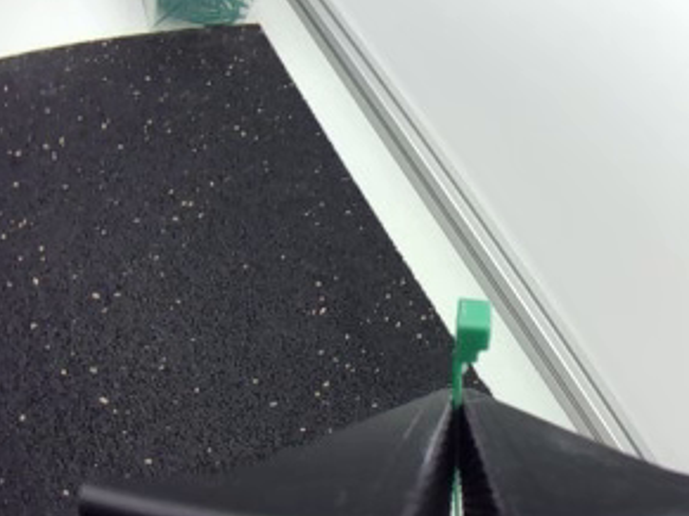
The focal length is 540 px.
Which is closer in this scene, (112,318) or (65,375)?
(65,375)

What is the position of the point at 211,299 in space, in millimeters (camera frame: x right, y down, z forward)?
(-118, 36, 467)

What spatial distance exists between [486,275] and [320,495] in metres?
0.57

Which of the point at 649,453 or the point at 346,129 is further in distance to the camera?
the point at 346,129

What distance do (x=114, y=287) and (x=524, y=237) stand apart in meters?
0.43

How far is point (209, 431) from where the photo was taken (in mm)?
404

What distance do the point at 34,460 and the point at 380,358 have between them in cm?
31.8

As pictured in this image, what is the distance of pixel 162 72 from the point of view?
1.948 ft

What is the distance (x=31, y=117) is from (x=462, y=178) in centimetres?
50.5

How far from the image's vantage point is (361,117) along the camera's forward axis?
0.68 m

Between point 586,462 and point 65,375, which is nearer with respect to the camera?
point 586,462

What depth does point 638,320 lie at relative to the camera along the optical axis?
481 mm

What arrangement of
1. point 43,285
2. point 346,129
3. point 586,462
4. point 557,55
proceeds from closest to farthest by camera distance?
point 586,462
point 43,285
point 557,55
point 346,129

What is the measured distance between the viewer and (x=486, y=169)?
603 mm

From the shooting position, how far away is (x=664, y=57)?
38.8 cm

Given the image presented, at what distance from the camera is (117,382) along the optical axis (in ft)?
1.31

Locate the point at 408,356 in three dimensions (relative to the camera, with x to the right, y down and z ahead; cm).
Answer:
(5.9, 9.3, 49.9)

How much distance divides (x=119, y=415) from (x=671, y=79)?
538 millimetres

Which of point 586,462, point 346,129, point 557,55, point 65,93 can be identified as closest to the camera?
point 586,462

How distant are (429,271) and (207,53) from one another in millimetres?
390

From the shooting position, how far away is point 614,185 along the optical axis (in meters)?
0.47

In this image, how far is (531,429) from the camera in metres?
0.07

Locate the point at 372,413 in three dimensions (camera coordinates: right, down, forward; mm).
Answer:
(22, 135, 457)
